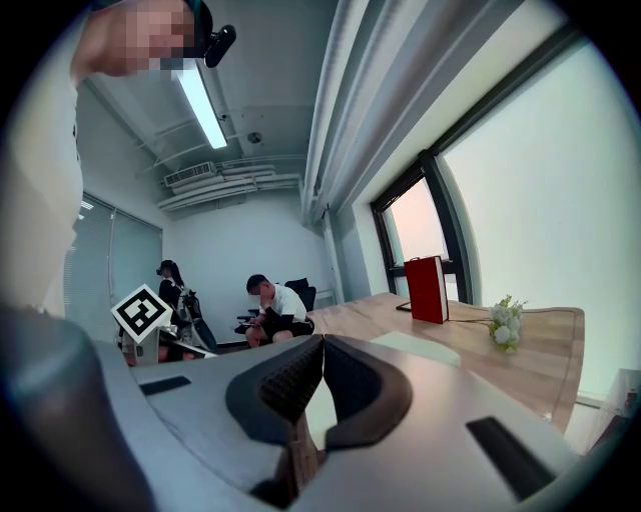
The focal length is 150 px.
Query: Which of these two is further from the camera: point (308, 188), the folder at (416, 346)?
a) point (308, 188)
b) the folder at (416, 346)
Result: a
Query: Which of these two is further from the camera: point (248, 195), point (397, 262)?
a) point (397, 262)
b) point (248, 195)
Result: b
Query: Which of these two is further from the camera: point (210, 314), point (352, 177)?
a) point (352, 177)
b) point (210, 314)
Result: b
Query: Estimate depth: point (191, 190).
a) 2.03 m
b) 3.49 m
Result: a
Query: Length of the straight line joining the folder at (416, 346) and point (191, 190)?
a) 5.98 m
b) 3.37 m
c) 1.90 m
Result: b
Query: Give the depth of point (314, 306) relative to the camera.
a) 4.11 m
b) 1.58 m
c) 2.55 m
Result: c
Query: What distance is there between point (248, 195) and point (308, 188)?
a) 3.49 m
b) 1.72 m
Result: b
